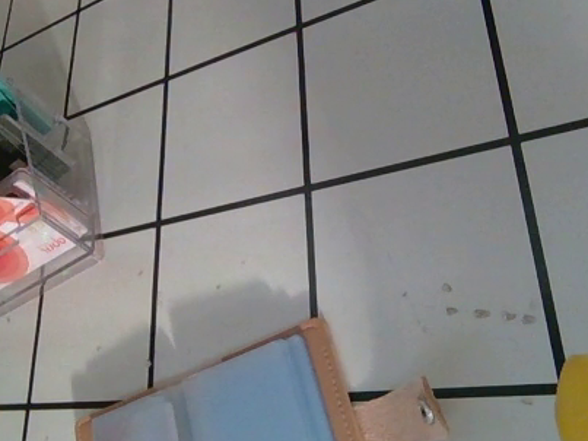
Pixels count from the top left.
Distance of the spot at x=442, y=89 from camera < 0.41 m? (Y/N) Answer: Y
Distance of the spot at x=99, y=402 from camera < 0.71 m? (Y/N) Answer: Y
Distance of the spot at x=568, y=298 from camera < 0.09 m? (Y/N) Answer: N
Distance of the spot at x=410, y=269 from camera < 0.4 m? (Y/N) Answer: Y
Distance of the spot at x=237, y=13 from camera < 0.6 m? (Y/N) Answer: Y
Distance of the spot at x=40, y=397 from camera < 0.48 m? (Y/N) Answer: Y
